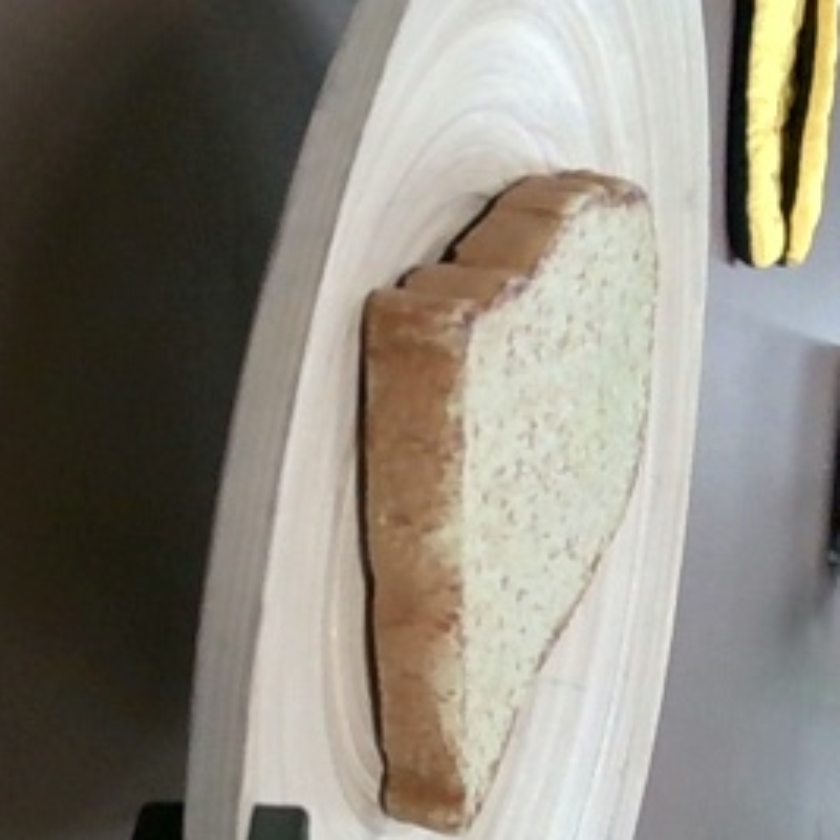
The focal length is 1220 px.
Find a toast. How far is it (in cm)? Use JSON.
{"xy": [520, 479], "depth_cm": 24.8}
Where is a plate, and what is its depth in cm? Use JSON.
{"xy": [542, 42], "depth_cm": 25.9}
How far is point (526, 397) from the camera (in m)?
0.243
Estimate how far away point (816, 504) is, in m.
1.133
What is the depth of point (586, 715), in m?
0.356
